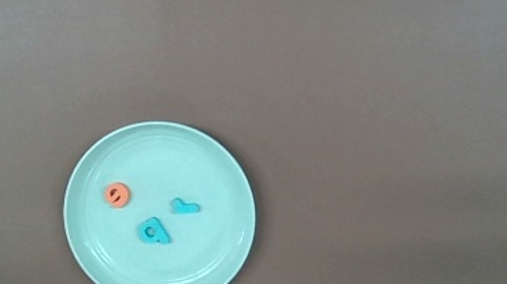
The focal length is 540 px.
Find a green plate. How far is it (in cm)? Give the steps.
Pixel: (167, 160)
Opposite edges: (65, 215), (254, 215)
Span in the image = 254 - 65 = 189 px
Physical span ≈ 19.7 cm
Distance = focal length × physical span / span in the image = 540 × 19.7 / 189 = 56.3 cm
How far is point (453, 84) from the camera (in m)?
0.555
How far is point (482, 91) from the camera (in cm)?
55.5
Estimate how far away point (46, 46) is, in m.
0.567
